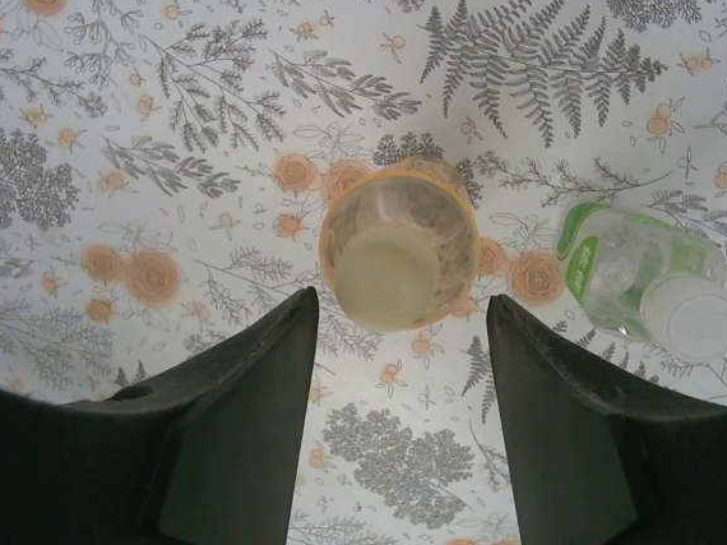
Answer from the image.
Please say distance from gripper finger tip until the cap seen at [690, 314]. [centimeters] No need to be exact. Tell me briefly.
Straight-line range from the fingertips to the cap seen at [690, 314]: 12 cm.

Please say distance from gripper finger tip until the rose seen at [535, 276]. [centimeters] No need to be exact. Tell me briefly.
Straight-line range from the fingertips to the rose seen at [535, 276]: 23 cm.

